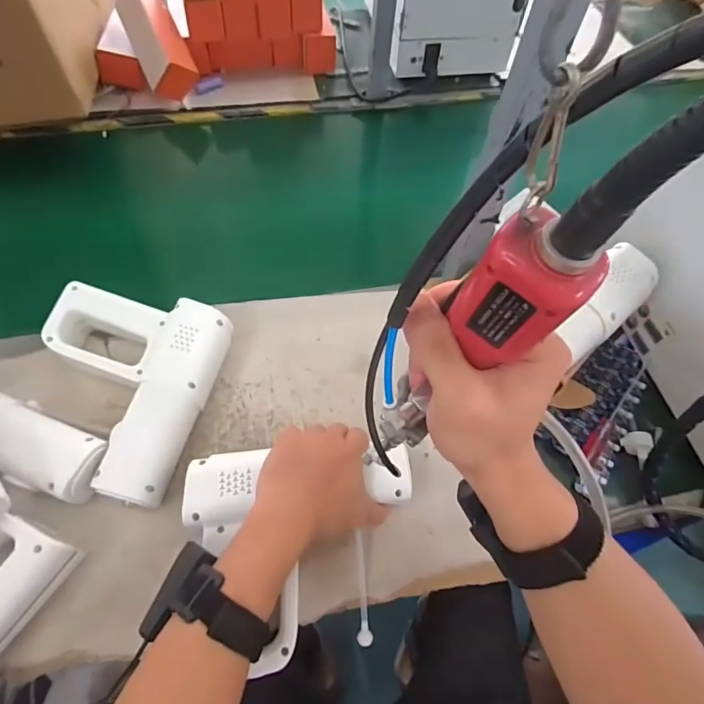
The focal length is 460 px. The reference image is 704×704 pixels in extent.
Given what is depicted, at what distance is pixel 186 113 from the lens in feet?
2.602

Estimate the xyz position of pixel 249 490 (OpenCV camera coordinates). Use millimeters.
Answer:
(-93, 126, 418)

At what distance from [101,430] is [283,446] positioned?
19.3 cm

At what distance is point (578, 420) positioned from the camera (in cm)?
51.5

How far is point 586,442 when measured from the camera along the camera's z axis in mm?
501

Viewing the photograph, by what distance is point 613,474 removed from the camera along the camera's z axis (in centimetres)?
50.1

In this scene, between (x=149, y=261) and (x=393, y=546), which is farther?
(x=149, y=261)

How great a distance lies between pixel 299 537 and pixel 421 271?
26.3 cm

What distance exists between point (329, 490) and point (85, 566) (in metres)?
0.255

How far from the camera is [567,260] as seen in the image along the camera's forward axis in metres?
0.157

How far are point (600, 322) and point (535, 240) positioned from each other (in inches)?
13.82

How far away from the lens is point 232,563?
34.0cm

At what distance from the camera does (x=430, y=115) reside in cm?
93.3

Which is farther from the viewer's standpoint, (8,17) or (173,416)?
(8,17)

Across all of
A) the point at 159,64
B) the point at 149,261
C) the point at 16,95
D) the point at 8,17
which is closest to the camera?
the point at 8,17

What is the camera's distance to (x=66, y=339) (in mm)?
499

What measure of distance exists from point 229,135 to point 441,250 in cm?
88.2

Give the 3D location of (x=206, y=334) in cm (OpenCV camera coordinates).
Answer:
(-15.4, -1.9, 48.9)

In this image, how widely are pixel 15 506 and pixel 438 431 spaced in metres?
0.441

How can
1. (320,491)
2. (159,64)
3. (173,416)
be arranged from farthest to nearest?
(159,64), (173,416), (320,491)

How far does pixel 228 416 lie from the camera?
51.3 cm

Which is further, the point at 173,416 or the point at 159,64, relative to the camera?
the point at 159,64

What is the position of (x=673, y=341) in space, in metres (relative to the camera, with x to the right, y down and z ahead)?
(0.354, -0.011, 0.506)
